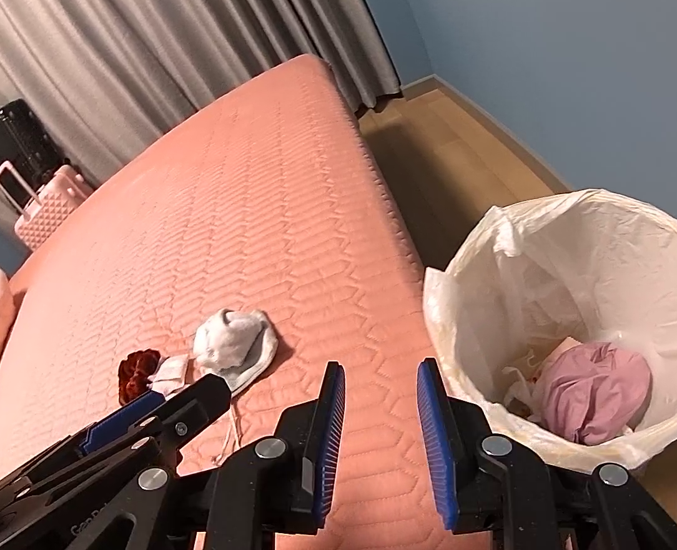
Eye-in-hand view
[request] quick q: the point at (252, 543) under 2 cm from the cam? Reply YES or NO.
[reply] NO
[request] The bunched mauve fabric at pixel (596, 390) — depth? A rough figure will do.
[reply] 33 cm
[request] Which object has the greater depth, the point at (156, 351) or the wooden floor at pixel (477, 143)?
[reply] the wooden floor at pixel (477, 143)
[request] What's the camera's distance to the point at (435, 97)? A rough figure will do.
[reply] 160 cm
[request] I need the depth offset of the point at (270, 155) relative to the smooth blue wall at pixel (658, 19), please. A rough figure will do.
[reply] 35 cm
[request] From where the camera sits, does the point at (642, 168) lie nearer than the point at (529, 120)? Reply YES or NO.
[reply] YES
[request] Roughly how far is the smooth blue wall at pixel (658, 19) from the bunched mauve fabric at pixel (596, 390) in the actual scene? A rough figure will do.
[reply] 53 cm
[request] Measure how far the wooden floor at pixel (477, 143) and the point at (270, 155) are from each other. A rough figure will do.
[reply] 90 cm
